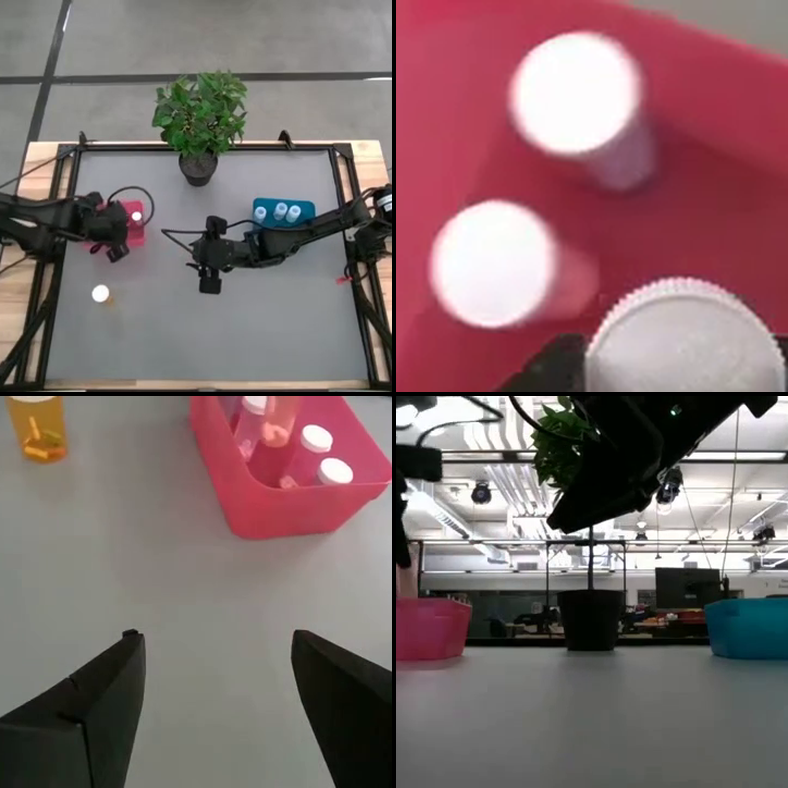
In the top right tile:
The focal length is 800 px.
Let me know whether point x=483, y=216 is farther from the camera than 20 centimeters.
Answer: no
Say whether point x=679, y=326 sits closer to the lens than point x=541, y=165 does.
Answer: yes
Please tell me the depth of point x=595, y=391 as seen from the camera.
Answer: 9.1 centimeters
